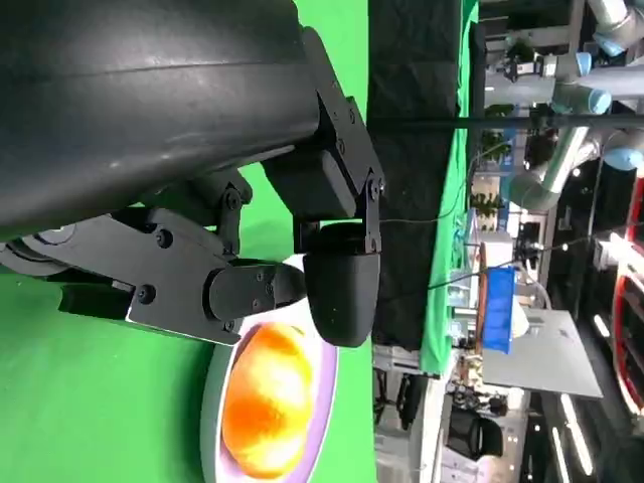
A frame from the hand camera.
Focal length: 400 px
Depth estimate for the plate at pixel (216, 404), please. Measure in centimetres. 20.8 centimetres
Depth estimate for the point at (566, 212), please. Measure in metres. 5.348 metres
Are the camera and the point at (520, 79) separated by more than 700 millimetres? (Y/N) Y
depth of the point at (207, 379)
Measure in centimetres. 22.0 centimetres
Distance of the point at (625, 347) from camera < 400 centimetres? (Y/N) N
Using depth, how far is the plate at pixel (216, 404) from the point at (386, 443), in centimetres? 125.6 centimetres
